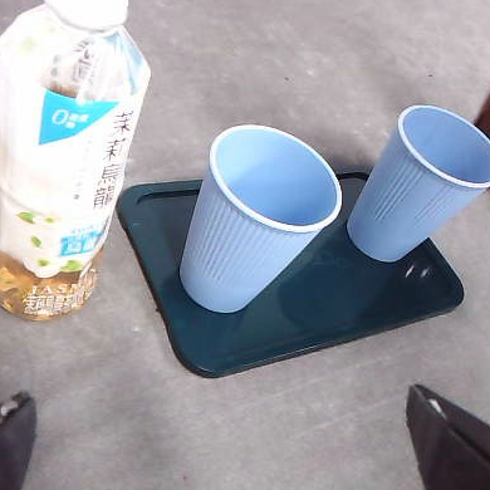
**Estimate the sideways and vertical offset of the bottle at pixel [69, 73] from the gripper's line of sight. No need to be exact. Answer in a sentence.**
For the TCP to aim directly at the bottle at pixel [69, 73], the required in-plane correction is 61 millimeters to the left and 64 millimeters up.

**Along the line the hand is pointing, how far ahead of the fingertips does the bottle at pixel [69, 73] lie? No need to be exact. Answer in a sentence.**
Measured along the approach axis, the fingertips are short of the bottle at pixel [69, 73] by 133 millimeters.

